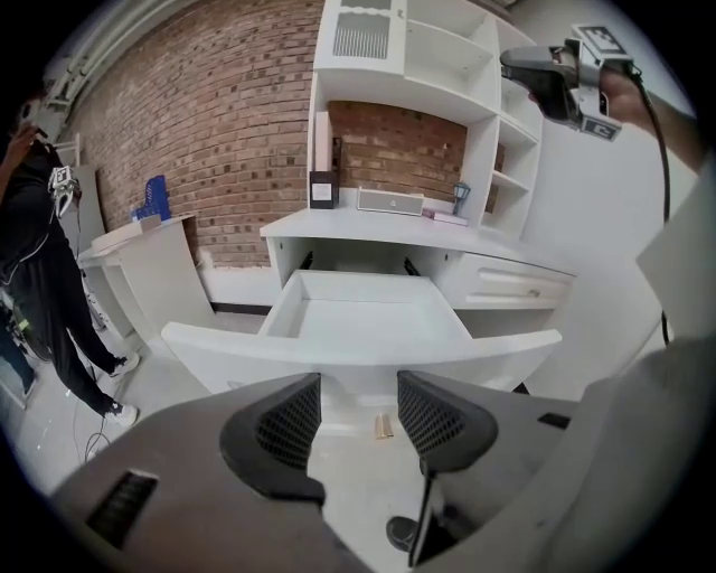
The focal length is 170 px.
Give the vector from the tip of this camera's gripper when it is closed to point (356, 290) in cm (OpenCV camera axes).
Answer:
(-1.5, -4.3, 30.4)

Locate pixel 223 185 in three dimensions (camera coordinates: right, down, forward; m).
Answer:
(-0.774, -0.577, 0.721)

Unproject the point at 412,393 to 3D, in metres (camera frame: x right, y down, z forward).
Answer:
(0.034, 0.069, 0.096)

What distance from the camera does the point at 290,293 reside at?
0.343 m

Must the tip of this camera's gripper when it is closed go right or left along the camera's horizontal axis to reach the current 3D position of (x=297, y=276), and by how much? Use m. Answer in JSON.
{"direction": "left", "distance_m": 0.153}

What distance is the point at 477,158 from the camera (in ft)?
1.834

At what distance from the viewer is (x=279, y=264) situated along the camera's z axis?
1.088 feet

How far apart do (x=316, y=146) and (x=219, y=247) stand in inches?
36.42

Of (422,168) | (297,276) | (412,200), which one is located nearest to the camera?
(297,276)

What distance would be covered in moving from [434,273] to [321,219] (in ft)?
1.028

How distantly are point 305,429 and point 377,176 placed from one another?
96.7 cm

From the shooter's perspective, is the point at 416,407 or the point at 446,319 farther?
the point at 446,319

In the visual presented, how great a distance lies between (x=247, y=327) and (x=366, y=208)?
43.88 inches

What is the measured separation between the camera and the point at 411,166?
0.754 meters

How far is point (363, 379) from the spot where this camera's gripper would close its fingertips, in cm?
1.9

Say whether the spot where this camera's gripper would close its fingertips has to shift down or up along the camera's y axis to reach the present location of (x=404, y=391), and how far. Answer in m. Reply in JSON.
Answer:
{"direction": "down", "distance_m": 0.019}

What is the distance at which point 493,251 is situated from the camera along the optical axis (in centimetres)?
30.2

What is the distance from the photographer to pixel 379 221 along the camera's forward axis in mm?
410

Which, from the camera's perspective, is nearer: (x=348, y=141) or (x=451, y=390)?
(x=451, y=390)

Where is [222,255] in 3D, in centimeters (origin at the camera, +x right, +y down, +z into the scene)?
(-91.4, -20.4, 93.8)

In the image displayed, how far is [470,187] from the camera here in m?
0.638

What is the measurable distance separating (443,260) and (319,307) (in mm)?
323

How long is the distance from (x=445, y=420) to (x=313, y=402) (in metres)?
0.082

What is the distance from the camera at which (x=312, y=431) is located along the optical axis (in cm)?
9.5

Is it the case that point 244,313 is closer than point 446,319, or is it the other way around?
point 446,319

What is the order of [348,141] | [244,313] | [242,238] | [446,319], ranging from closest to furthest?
[446,319] → [348,141] → [242,238] → [244,313]

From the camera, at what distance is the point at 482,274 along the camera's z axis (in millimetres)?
338
